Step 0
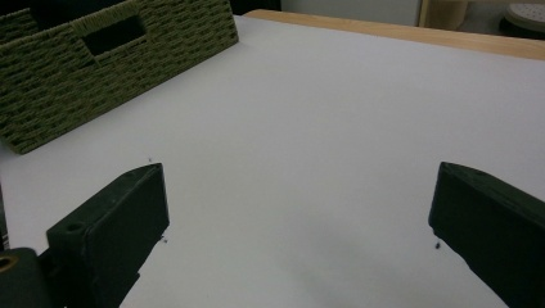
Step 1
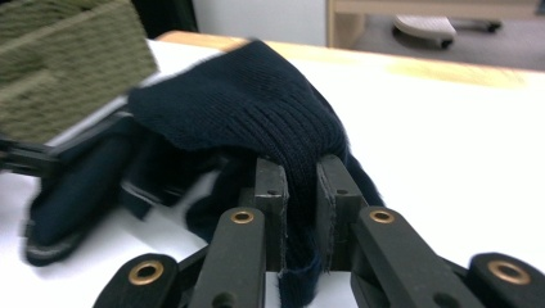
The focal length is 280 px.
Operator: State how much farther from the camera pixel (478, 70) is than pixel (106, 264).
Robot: 162 mm
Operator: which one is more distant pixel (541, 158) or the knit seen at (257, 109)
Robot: Pixel (541, 158)
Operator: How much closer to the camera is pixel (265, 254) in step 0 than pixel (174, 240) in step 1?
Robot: 45 mm
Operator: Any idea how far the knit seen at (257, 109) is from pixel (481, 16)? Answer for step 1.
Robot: 1416 mm
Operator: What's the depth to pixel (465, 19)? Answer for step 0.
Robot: 1714 mm
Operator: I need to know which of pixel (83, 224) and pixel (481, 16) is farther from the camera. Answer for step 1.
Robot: Pixel (481, 16)
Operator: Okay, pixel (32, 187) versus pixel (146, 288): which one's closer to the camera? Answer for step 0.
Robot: Pixel (146, 288)
